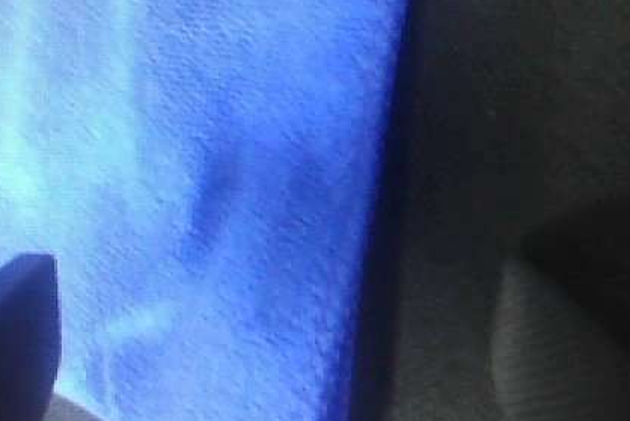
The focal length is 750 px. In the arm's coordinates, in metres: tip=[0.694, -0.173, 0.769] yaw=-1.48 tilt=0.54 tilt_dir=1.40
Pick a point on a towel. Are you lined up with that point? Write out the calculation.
Towel: pixel (100, 6)
Spot straight below the gripper: (338, 258)
Offset right in the image ≈ -0.057 m
Offset up in the image ≈ 0.042 m
Image right, in the arm's axes = (cos(yaw), sin(yaw)) = (cos(-1.48), sin(-1.48)) = (0.091, -0.996)
Image up, in the arm's axes = (-sin(yaw), cos(yaw)) = (0.996, 0.091)
Move = offset right × image right + offset up × image up = -0.057 × (0.091, -0.996) + 0.042 × (0.996, 0.091) = (0.037, 0.061) m
Goal = tip + move = (0.694, -0.173) + (0.037, 0.061) = (0.731, -0.112) m
Distance to move = √(0.037² + 0.061²) = 0.071 m
Lined up (within 0.02 m)? 0.071 ≥ 0.02, so no
